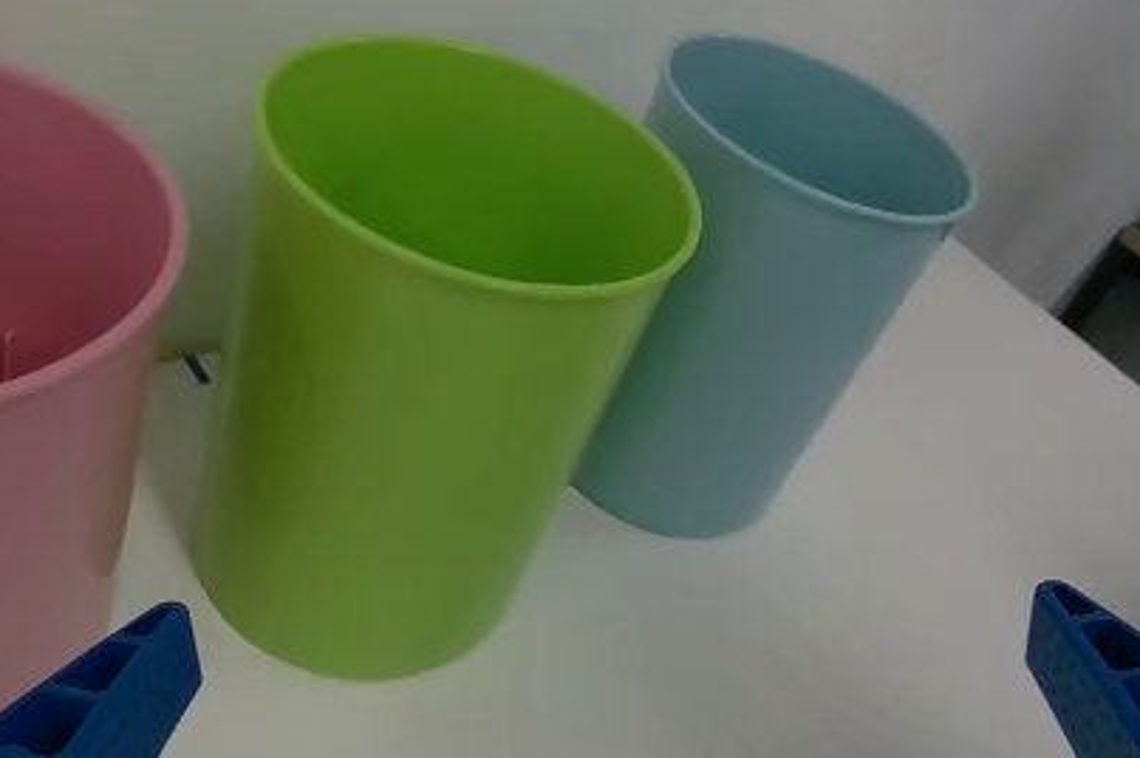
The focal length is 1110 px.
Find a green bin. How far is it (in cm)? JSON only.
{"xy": [431, 301], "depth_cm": 34.2}
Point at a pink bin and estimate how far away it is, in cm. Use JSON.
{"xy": [60, 253], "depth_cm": 35.6}
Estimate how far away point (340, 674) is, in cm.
46.6
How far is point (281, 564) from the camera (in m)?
0.43
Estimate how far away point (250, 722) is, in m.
0.44
